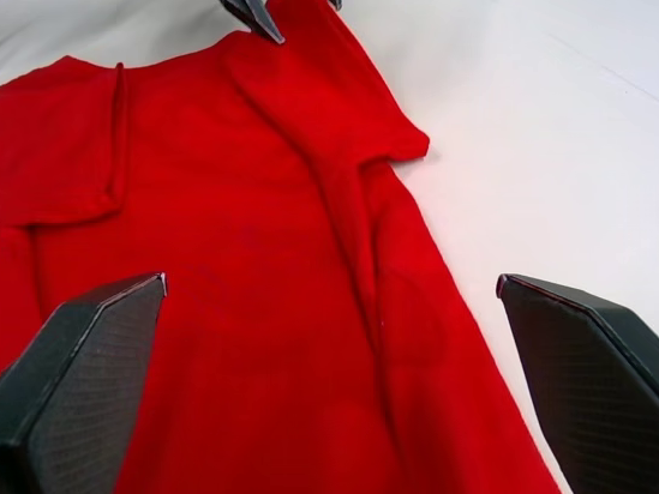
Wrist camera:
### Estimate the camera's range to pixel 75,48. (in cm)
32.2

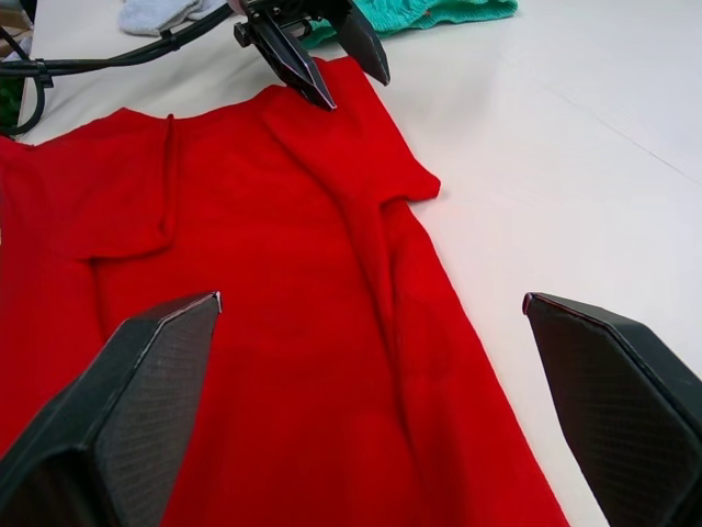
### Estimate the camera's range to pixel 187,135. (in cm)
28.9

